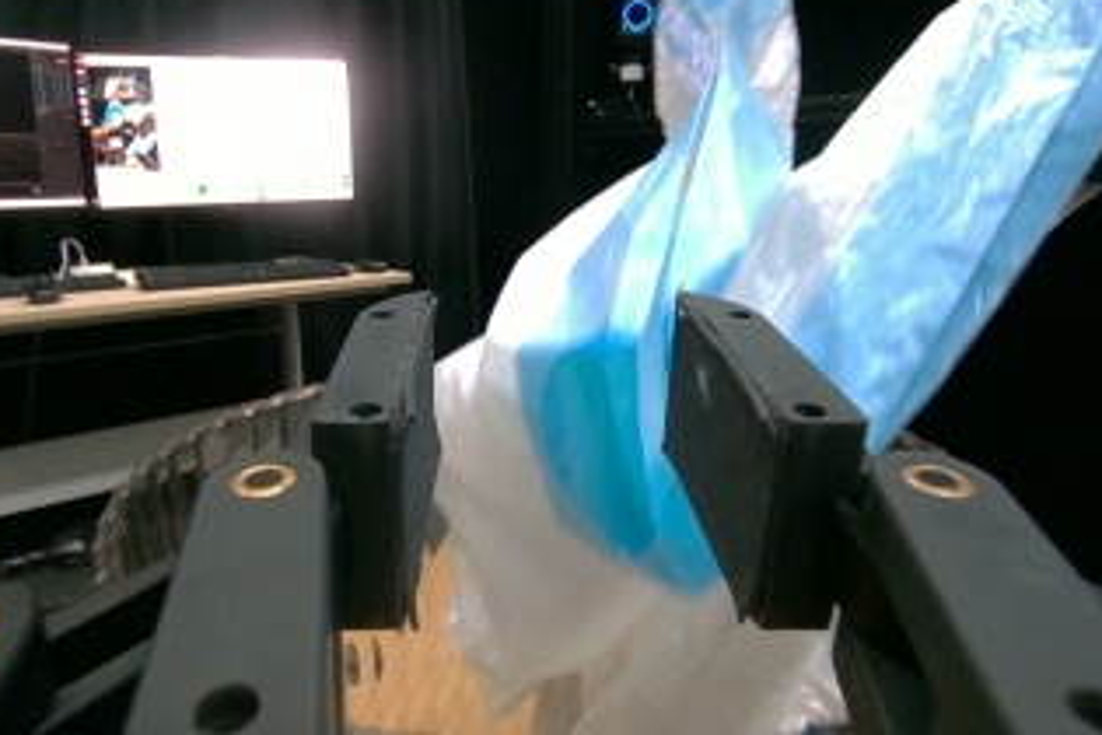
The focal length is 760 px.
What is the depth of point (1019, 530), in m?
0.063
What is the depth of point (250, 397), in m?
2.002
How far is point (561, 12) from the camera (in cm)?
143.7
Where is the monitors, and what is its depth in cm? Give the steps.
Pixel: (211, 131)
Edges: (92, 131), (348, 131)
Apparent size = 348 - 92 = 256 px
Real size ≈ 55.5 cm
Depth = focal length × real size / apparent size = 760 × 55.5 / 256 = 164.8 cm
